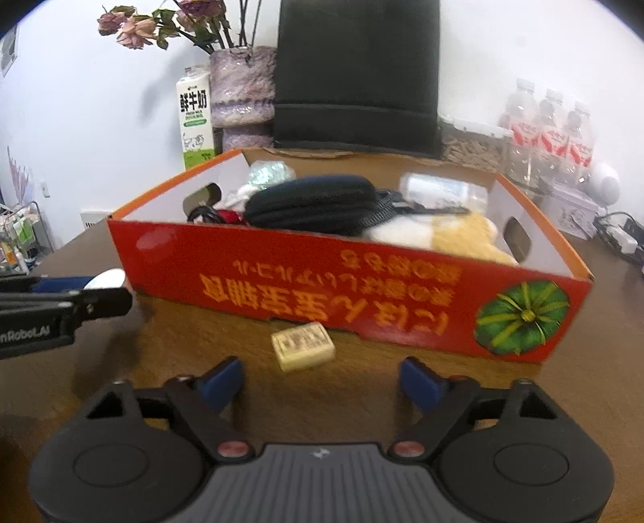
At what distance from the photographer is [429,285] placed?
0.480 feet

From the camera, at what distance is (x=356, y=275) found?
0.504 feet

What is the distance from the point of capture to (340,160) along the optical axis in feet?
1.110

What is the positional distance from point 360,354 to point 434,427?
112mm

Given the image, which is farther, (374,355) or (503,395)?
(374,355)

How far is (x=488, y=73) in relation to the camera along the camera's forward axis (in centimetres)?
36.1

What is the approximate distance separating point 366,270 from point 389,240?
0.208 feet

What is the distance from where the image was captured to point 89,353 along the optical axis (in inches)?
6.59

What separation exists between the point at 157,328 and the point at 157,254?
5.4cm

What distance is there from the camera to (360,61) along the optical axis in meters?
0.344

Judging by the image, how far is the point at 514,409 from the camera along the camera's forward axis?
2.59 inches

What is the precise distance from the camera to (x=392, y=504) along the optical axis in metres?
0.041

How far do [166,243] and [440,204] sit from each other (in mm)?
227

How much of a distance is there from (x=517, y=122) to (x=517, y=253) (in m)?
0.315

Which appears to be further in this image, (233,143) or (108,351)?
(233,143)

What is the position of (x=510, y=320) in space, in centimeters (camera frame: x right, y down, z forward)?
(10.7, 1.7, 14.6)

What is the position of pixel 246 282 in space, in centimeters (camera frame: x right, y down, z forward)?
(-4.6, -0.5, 17.6)

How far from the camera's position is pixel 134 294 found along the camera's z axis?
0.221 metres

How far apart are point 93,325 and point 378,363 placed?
221 millimetres

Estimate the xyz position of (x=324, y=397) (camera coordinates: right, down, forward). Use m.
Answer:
(0.001, 0.057, 0.153)

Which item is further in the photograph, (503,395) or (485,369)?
(485,369)

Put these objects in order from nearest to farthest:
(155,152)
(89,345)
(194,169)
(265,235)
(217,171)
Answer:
1. (265,235)
2. (89,345)
3. (194,169)
4. (217,171)
5. (155,152)

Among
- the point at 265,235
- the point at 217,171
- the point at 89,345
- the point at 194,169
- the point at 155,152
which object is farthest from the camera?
the point at 155,152
